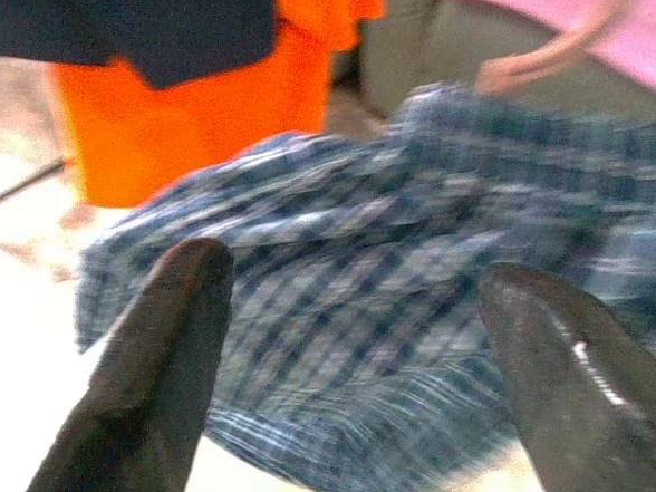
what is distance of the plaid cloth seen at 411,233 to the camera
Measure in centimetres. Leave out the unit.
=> 16.8
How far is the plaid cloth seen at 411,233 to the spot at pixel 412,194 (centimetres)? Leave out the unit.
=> 1.5
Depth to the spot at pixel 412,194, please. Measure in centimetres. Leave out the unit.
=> 16.6
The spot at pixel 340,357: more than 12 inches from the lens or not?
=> No.
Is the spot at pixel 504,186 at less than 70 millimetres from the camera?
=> No.
